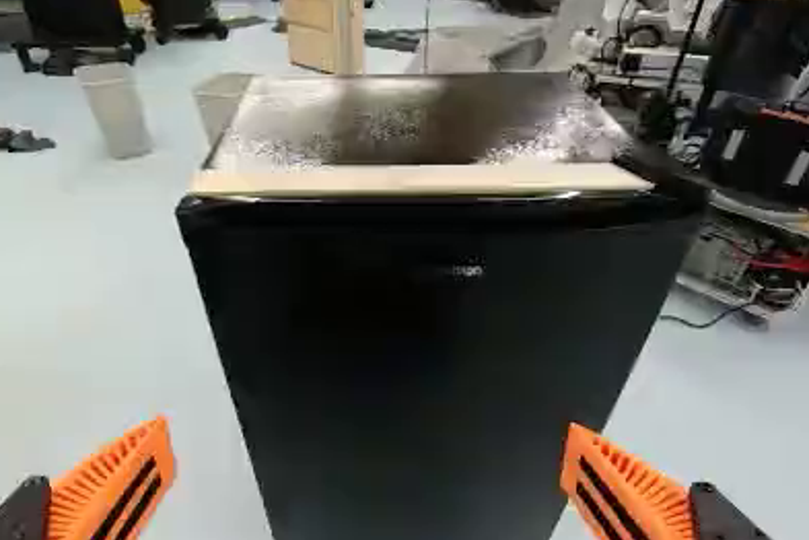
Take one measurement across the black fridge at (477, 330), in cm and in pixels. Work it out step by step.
Actual size ≈ 46.4 cm
Edges: (212, 334), (650, 329)
Size in the image = √((650 - 212)² + (334 - 329)²) = 438 px
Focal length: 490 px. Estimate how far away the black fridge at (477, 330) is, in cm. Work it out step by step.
Distance from the camera = focal length · actual size / size in the image = 490 · 46.4 / 438 = 51.9 cm
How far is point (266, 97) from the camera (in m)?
0.653
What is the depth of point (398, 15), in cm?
566.3
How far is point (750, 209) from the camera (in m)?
1.322
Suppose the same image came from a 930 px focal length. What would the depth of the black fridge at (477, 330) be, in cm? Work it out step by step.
Distance from the camera = focal length · actual size / size in the image = 930 · 46.4 / 438 = 98.5 cm
